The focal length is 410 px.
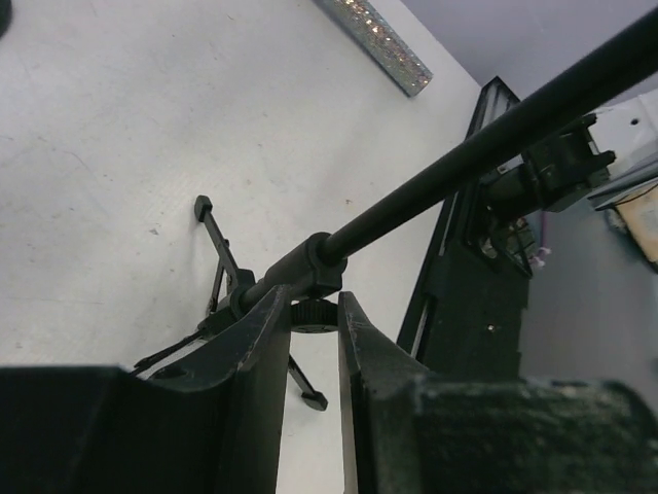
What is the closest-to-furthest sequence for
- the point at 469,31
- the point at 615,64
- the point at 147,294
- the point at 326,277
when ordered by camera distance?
1. the point at 615,64
2. the point at 326,277
3. the point at 147,294
4. the point at 469,31

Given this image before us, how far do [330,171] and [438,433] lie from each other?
0.391 m

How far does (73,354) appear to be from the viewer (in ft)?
0.773

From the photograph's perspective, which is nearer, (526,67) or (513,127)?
(513,127)

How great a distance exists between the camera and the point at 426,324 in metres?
0.415

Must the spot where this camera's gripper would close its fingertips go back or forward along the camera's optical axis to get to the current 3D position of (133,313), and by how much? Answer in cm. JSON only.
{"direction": "forward", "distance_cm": 11.2}

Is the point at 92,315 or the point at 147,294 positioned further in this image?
the point at 147,294

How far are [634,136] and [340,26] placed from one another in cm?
35.8

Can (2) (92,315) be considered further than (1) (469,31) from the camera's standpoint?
No

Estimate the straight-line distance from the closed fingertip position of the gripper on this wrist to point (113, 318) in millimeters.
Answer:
169

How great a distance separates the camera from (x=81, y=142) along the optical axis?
28.3 cm

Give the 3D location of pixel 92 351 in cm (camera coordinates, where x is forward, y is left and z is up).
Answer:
(24.1, 14.2, -6.0)

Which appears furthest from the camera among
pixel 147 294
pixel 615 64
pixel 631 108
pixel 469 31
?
pixel 469 31

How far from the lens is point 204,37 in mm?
382

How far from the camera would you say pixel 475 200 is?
522mm

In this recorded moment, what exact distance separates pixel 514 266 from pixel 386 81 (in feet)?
0.961

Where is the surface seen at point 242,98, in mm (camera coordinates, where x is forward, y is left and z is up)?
(380, 80, 144)

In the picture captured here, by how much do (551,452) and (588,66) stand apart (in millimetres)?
81

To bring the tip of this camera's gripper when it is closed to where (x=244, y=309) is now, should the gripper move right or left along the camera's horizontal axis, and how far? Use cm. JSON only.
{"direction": "left", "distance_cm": 3.8}

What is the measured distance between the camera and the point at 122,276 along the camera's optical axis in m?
0.267

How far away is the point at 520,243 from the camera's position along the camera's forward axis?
0.549 meters

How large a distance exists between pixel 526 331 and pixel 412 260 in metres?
0.190

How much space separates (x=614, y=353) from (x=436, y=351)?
0.383 meters

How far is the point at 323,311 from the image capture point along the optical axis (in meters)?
0.117

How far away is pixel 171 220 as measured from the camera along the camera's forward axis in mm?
299

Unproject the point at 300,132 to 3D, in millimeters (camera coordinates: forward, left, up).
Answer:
(407, 26, 120)

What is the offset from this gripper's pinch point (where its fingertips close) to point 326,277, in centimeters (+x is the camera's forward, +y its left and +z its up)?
(0.3, -0.5, 0.7)
